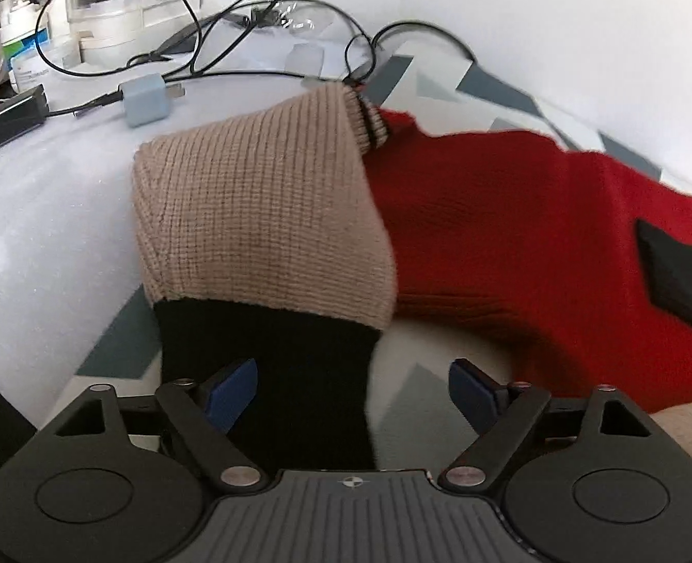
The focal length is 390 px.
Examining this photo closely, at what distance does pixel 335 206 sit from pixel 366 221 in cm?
1.8

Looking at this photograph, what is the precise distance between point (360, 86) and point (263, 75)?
4.24 inches

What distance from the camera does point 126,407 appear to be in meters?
0.08

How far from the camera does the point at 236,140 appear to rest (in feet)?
0.57

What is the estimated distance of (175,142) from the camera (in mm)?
173

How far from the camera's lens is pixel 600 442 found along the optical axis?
61 millimetres

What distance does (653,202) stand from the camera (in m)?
0.25

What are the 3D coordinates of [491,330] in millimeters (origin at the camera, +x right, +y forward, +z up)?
(73, 181, -25)

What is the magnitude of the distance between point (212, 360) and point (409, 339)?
0.313 ft

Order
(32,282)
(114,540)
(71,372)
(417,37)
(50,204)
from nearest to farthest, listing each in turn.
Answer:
(114,540)
(71,372)
(32,282)
(50,204)
(417,37)

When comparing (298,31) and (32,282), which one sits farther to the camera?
(298,31)

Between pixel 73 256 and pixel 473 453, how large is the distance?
0.20 meters

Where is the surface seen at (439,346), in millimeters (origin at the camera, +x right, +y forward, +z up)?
(47, 186, -33)

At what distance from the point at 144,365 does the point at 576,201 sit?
27.3cm

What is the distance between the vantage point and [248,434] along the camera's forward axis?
0.13 meters

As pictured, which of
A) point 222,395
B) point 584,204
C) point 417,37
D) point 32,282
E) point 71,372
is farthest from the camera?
point 417,37

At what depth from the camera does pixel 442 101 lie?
35.7 cm

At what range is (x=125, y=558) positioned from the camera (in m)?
0.04

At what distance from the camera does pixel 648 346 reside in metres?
0.17

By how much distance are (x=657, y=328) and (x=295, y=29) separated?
524 mm

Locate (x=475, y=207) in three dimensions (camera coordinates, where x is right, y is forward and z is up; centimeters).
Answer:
(8.0, 22.4, 4.6)

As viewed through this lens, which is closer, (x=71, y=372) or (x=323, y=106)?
(x=71, y=372)

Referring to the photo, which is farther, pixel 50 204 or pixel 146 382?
pixel 50 204
